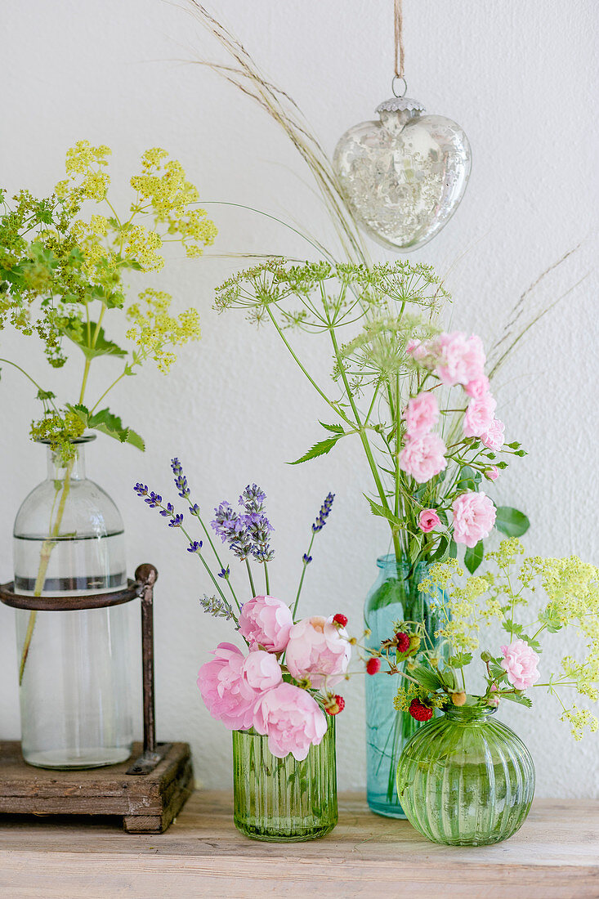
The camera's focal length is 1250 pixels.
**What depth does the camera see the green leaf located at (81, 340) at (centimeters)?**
94.0

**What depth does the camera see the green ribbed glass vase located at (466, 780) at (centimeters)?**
87.6

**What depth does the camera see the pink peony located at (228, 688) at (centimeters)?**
89.1

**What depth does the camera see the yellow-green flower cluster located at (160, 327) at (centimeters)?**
94.8

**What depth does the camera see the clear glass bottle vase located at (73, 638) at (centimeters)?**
98.2

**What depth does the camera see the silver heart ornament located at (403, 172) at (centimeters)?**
93.2

